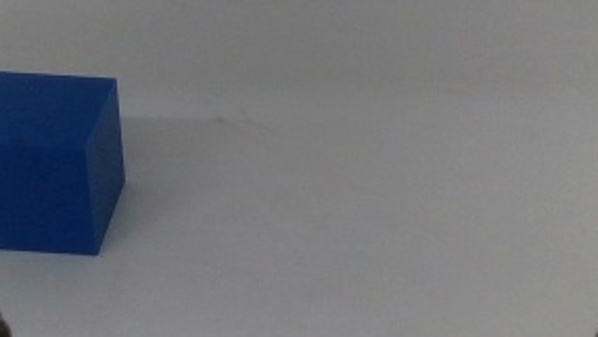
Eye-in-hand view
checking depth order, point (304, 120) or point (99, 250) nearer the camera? Point (99, 250).
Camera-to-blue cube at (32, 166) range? 33.4 cm.
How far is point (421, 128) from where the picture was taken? 44.5 cm.
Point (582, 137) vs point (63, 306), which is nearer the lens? Point (63, 306).
